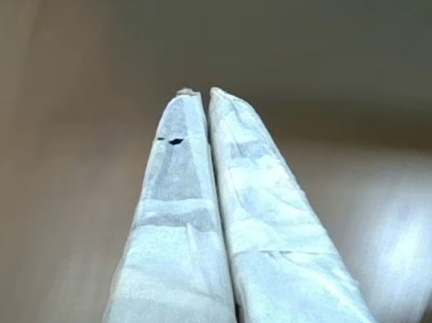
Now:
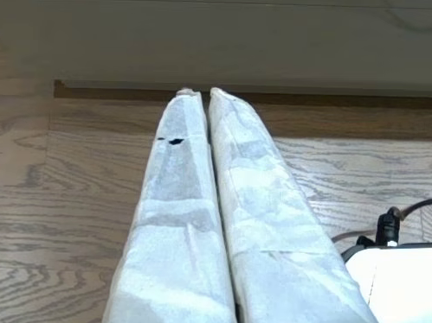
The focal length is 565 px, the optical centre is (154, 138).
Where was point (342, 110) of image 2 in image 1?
out of view
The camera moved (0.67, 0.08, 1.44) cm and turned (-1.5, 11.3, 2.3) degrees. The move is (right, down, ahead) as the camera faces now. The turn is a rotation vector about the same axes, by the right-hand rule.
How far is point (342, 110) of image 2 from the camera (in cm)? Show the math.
Match in image 1: out of view, so can't triangulate
Depth ≈ 95.6 cm
